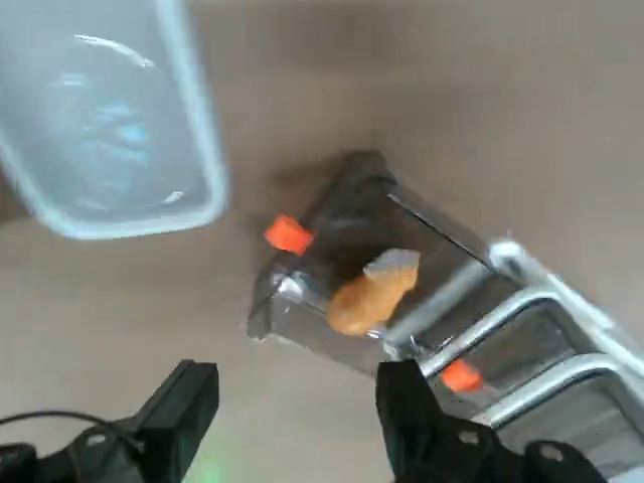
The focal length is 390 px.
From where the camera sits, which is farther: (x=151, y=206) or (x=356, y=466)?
(x=356, y=466)

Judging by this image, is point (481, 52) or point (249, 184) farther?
point (249, 184)

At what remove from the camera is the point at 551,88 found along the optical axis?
20.8 centimetres

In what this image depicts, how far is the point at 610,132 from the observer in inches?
8.91

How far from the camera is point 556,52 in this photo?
7.80 inches

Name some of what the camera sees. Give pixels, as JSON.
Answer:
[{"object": "clear drawer", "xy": [353, 273]}]

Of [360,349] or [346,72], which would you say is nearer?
[346,72]

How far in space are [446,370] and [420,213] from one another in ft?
0.32

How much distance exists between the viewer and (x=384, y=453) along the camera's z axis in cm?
43.5

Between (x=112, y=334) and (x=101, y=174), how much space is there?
0.448 ft

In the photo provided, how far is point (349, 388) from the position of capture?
358 millimetres

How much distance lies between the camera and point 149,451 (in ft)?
0.30

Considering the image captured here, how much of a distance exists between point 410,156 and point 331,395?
23.9cm

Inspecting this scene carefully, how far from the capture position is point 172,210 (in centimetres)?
23.5

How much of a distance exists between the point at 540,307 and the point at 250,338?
206 mm

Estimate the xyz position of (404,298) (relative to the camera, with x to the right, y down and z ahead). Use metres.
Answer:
(0.060, 0.040, 0.296)

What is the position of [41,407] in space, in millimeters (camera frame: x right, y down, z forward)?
(-249, 142, 340)

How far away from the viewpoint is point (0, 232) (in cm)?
23.6
